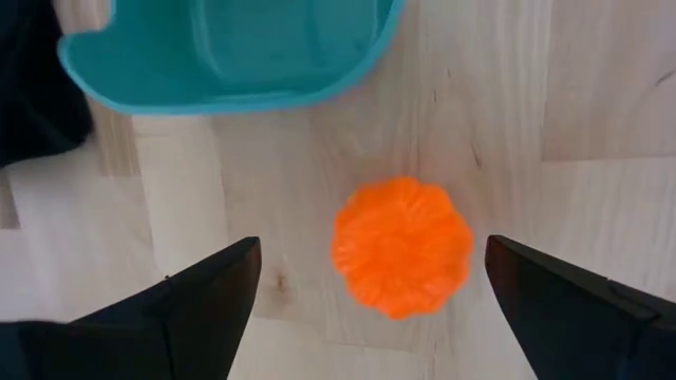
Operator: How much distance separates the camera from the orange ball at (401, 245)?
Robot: About 109 mm
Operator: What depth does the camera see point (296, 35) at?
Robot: About 135 mm
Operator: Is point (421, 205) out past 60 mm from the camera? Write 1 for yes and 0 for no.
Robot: 1
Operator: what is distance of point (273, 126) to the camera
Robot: About 148 mm
